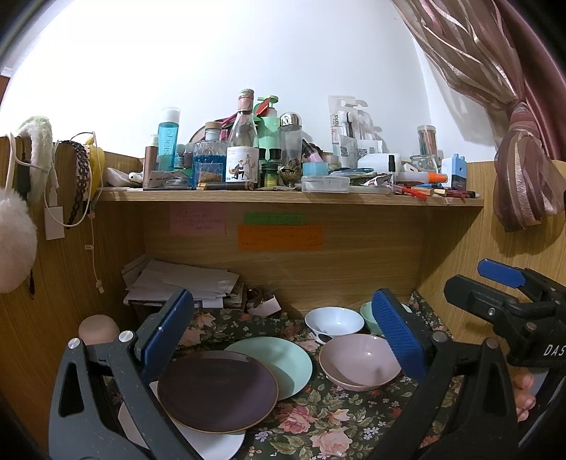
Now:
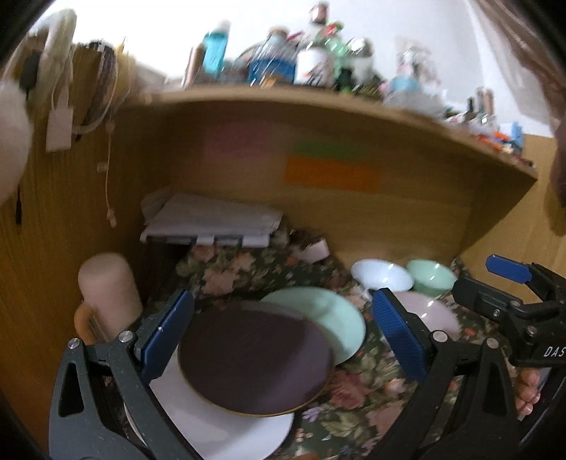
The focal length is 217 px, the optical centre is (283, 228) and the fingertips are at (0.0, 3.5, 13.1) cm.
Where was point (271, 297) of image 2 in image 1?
[233, 346]
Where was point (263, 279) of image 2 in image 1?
[223, 332]
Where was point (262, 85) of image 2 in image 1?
[198, 187]
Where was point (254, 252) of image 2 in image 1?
[213, 312]
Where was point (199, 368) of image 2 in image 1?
[173, 399]
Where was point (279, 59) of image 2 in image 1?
[213, 154]
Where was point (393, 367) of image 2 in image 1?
[339, 400]
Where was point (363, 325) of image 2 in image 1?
[312, 366]
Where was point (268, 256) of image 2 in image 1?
[225, 314]
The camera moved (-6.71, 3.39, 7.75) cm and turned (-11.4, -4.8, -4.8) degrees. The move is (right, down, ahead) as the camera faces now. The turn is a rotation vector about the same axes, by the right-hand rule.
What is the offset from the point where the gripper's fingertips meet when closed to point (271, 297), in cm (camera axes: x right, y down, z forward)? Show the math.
In image 1: (233, 346)
Lens distortion: too large to triangulate
Estimated depth: about 38.0 cm
Right of the camera: about -2.0 cm
Down from the camera: about 12.5 cm
Offset = (right, down, depth) - fingertips = (-2.0, 12.5, 38.0) - (0.0, 3.5, 13.1) = (-2.0, 9.0, 24.9) cm
Between the fingers? no
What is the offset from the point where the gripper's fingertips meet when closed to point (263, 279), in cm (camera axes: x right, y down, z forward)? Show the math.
In image 1: (223, 332)
Lens distortion: too large to triangulate
Estimated depth: about 36.2 cm
Right of the camera = (x - centre x) * depth / focal length = (263 - 283) * 36.2 / 217 = -3.3 cm
Down from the camera = (y - centre y) * depth / focal length = (279 - 228) * 36.2 / 217 = 8.5 cm
Offset = (right, down, depth) - fingertips = (-3.3, 8.5, 36.2) - (0.0, 3.5, 13.1) = (-3.3, 5.0, 23.1) cm
Between the fingers? no
